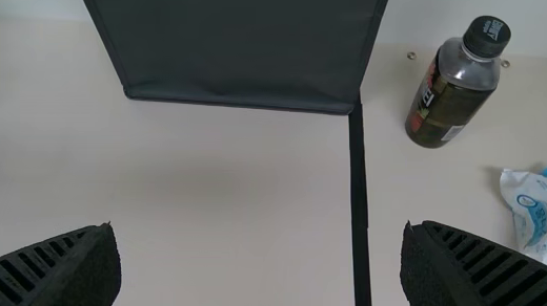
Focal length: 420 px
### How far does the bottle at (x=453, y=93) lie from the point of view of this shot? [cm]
That's 43.0 centimetres.

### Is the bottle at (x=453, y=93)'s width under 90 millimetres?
Yep.

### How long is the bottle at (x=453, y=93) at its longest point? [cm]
It measures roughly 16.5 centimetres.

